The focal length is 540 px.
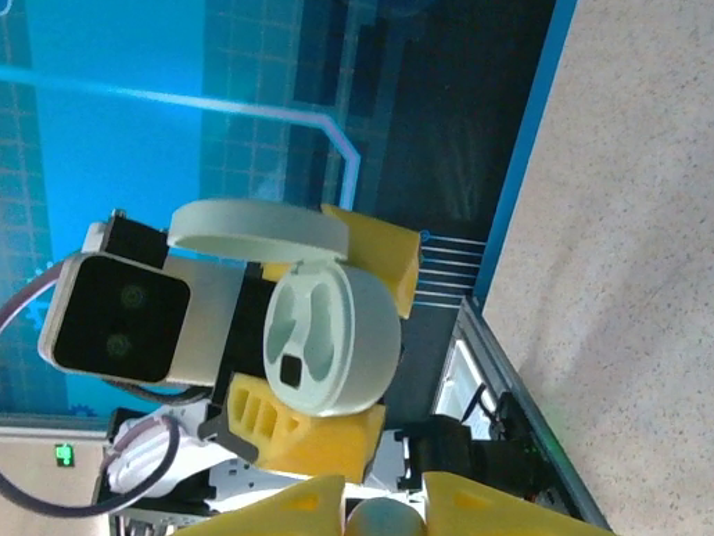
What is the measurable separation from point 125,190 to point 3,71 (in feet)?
0.593

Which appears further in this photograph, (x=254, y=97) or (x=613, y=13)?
(x=254, y=97)

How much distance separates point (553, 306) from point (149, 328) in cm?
47.5

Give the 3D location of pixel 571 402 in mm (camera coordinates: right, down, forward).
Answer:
(212, 132, 520)

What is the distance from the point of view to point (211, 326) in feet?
0.727

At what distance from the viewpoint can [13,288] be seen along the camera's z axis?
2.500 feet

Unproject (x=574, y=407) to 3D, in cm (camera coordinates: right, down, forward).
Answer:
(21.2, 13.6, 51.4)

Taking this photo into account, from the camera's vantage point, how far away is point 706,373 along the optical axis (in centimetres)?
36.2

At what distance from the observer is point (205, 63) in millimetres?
670

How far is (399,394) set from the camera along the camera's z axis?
91.5cm

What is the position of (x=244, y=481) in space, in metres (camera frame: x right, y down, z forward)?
(-0.106, 0.202, 0.506)

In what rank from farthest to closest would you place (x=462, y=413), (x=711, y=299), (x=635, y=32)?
(x=462, y=413), (x=635, y=32), (x=711, y=299)

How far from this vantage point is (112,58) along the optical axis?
25.84 inches

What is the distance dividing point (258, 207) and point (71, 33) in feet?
2.146

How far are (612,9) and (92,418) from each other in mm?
900

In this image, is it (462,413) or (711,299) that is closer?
(711,299)

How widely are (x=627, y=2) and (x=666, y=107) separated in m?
0.139

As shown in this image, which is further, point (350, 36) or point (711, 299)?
point (350, 36)

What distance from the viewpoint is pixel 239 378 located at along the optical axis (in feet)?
0.608

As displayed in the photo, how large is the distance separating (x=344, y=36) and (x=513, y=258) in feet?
1.128

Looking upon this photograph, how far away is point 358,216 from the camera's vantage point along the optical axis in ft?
0.557

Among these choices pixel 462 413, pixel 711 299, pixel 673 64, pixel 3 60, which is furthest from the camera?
pixel 462 413

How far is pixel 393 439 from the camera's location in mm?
527
